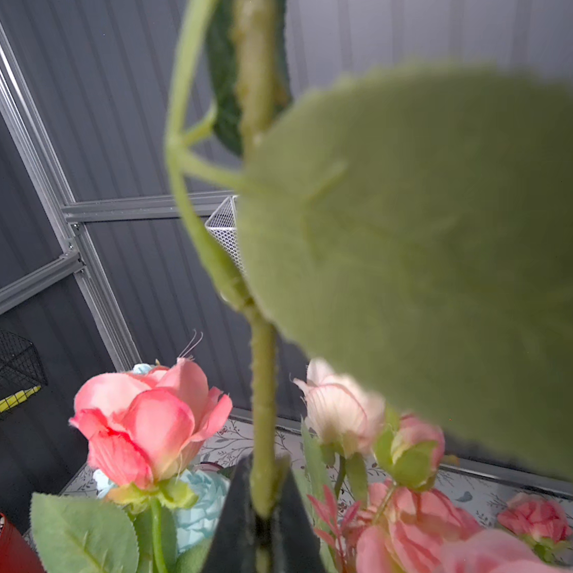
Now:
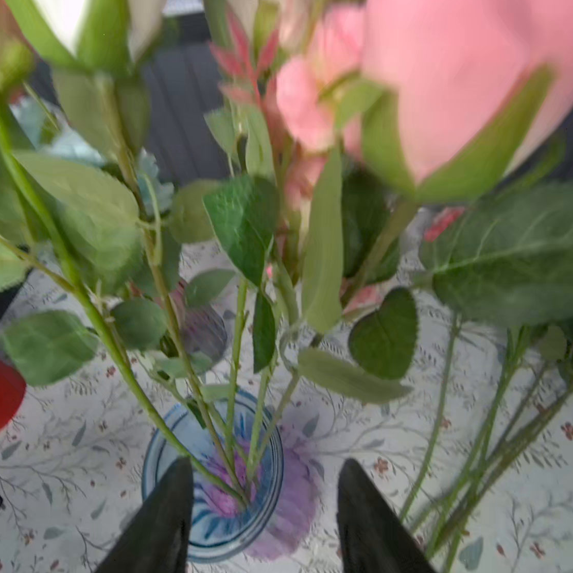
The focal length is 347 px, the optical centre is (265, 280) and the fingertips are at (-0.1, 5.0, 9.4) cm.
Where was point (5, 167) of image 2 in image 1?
[151, 540]
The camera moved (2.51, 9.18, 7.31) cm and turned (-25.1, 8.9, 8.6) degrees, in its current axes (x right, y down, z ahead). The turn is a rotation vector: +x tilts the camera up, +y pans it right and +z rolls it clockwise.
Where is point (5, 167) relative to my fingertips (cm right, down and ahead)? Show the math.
Match in image 1: (151, 540)
Lens distortion: small, but non-square pixels can throw off triangulation
Depth by eye ~ 13.5 cm
Right of the camera ~ -10.1 cm
Down from the camera ~ -4.1 cm
From the fingertips = (right, down, depth) - fingertips = (-10.1, -4.1, 13.5) - (-0.1, 5.0, 9.4) = (-10.0, -9.1, 4.1) cm
Between the fingers? no
